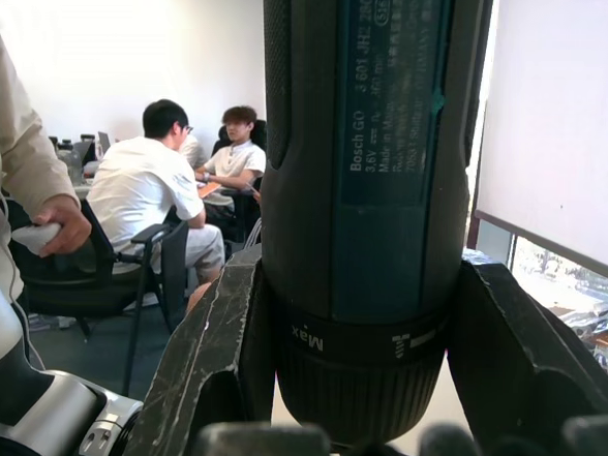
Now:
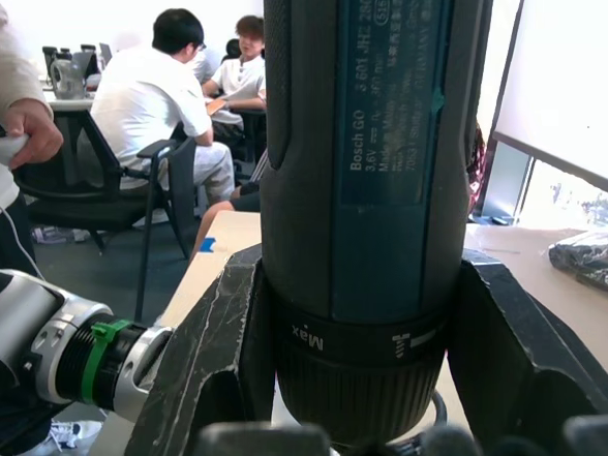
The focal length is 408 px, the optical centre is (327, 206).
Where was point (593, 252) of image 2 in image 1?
[574, 333]
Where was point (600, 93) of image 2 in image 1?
[567, 176]
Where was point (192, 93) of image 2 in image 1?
[185, 178]
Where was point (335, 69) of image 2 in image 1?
on the gripper
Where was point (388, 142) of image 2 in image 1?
moved
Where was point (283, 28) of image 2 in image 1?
on the gripper
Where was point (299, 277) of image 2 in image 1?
on the gripper
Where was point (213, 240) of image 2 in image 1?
hidden
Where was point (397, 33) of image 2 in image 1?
on the gripper
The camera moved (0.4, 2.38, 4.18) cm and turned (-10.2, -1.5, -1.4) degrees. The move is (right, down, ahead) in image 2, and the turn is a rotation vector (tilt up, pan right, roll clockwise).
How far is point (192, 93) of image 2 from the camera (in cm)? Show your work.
Same point in image 1: (185, 178)
Lens distortion: small
With the camera's turn undone = (185, 178) rotated by (10.2, 1.5, 1.4) degrees = (195, 100)
Parallax in y = 100 - 93 = 7 px, too small to triangulate
Depth by eye: about 168.1 cm
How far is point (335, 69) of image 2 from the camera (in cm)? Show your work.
Same point in image 1: it moves with the camera, so can't triangulate
Depth by eye: about 5.8 cm
